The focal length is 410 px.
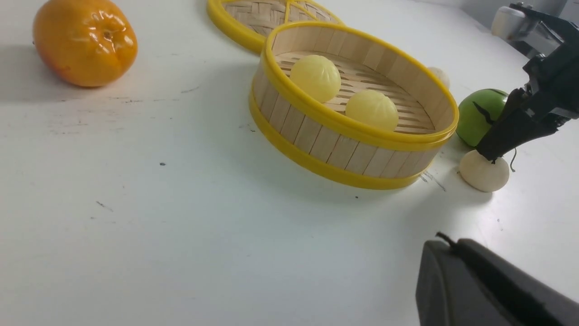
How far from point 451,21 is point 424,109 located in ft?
2.117

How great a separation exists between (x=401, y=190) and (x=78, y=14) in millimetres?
328

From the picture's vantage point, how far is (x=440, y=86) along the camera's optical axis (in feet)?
1.562

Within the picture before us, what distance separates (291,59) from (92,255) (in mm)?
311

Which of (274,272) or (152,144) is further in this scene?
(152,144)

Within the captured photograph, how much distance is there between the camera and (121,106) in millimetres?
370

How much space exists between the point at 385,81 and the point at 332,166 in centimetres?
19.6

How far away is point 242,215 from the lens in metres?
0.321

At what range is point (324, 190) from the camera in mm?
376

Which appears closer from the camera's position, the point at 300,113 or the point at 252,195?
the point at 252,195

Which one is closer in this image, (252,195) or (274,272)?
(274,272)

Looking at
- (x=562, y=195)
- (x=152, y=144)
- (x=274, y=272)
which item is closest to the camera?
(x=274, y=272)

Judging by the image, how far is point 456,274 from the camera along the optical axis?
9.6 cm

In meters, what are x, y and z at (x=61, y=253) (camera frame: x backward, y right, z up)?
(-0.251, -0.141, -0.052)

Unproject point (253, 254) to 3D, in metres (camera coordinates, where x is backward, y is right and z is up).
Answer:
(-0.297, -0.027, -0.062)

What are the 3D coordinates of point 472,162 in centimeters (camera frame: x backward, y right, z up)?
(-45.0, 19.9, 0.6)

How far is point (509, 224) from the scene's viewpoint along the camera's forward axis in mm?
433

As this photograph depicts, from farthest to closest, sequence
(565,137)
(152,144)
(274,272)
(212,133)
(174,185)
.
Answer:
1. (565,137)
2. (212,133)
3. (152,144)
4. (174,185)
5. (274,272)

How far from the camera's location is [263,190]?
0.349m

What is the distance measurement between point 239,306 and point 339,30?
0.364m

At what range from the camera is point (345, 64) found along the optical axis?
0.521 m

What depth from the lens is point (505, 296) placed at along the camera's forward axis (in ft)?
0.293

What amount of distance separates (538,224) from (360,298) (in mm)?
273
